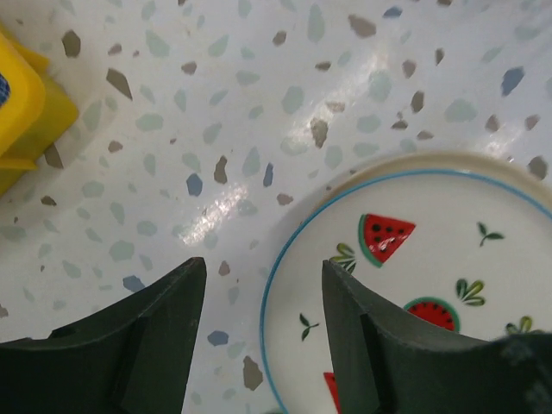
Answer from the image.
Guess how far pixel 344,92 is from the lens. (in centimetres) 22.7 cm
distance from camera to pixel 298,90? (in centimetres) 22.9 cm
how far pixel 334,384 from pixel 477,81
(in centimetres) 22.3 cm
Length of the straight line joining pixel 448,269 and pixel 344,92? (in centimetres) 13.5 cm
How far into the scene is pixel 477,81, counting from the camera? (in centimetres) 21.9 cm
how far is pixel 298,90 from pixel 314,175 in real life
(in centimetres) 5.9 cm
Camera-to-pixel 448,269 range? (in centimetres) 21.6 cm
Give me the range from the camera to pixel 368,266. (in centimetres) 21.9 cm
